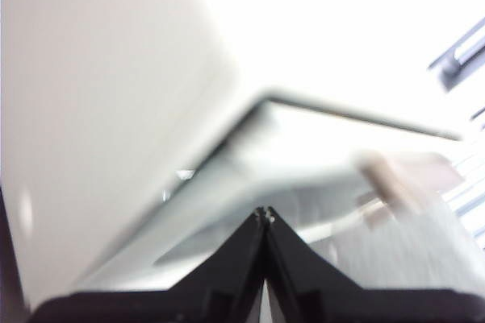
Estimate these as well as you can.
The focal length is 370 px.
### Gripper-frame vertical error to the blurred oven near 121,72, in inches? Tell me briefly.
Go 1.9 inches up.

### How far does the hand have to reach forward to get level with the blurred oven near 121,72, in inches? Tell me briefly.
Roughly 1.3 inches ahead of the tips.

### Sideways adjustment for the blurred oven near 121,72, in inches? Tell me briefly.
Close to 2.1 inches to the left.

